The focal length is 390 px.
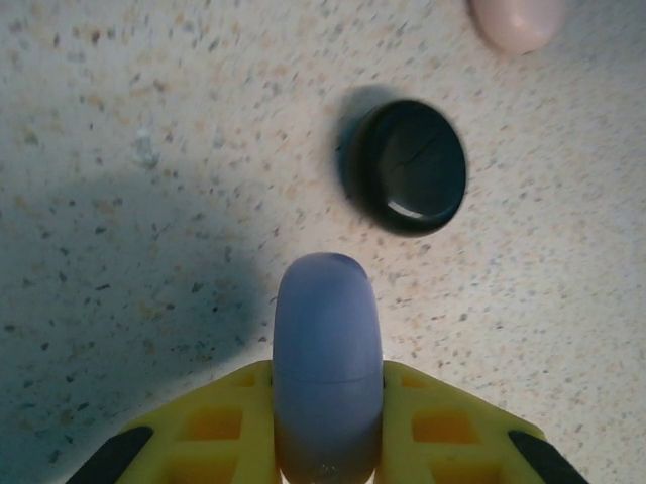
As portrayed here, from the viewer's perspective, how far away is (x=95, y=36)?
10.4cm

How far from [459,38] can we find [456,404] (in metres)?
0.162

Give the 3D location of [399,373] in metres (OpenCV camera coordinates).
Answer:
(0.016, 0.028, 0.083)

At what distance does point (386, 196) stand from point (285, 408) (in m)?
0.078

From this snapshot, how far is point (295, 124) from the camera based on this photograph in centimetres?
13.2

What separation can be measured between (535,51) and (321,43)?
0.130 m

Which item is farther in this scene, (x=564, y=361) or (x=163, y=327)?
(x=564, y=361)

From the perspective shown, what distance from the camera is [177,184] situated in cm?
11.3

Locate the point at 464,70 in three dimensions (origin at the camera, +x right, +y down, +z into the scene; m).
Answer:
(0.063, -0.077, 0.174)

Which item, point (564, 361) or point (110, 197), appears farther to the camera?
point (564, 361)

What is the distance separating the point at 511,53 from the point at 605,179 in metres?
0.101

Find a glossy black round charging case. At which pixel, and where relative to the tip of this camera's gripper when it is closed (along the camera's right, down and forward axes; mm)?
[409,166], offset (28, -59, 39)

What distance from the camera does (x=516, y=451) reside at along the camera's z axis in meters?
0.060

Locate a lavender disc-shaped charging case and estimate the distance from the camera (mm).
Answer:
(326, 343), 68 mm

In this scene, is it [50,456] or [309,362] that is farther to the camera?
[50,456]

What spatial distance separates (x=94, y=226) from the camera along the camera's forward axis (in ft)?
0.337

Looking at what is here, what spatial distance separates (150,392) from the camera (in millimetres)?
108

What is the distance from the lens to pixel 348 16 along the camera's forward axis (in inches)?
5.70

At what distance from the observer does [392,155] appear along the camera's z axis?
0.424 ft
